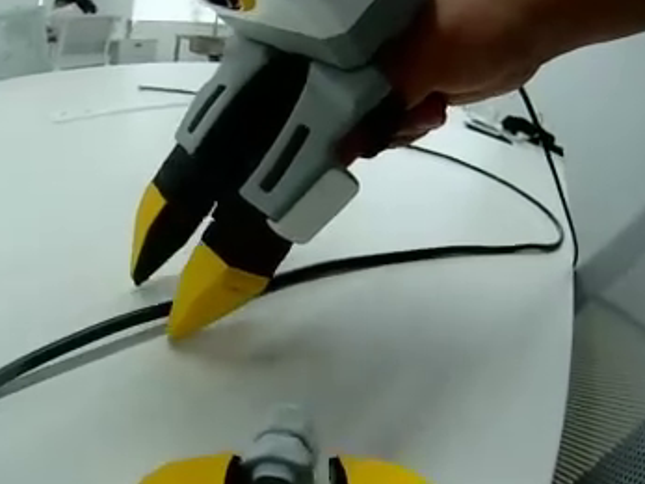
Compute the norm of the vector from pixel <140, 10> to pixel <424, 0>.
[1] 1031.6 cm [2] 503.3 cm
[2] 503.3 cm
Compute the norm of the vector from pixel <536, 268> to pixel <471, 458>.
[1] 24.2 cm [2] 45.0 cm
[1] 24.2 cm
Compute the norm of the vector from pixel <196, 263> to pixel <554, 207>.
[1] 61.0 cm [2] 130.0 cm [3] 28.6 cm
[1] 61.0 cm
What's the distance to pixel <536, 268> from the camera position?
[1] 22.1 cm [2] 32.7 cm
[2] 32.7 cm
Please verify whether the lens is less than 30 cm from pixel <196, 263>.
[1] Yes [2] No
[1] Yes
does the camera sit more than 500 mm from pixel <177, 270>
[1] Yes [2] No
[2] No
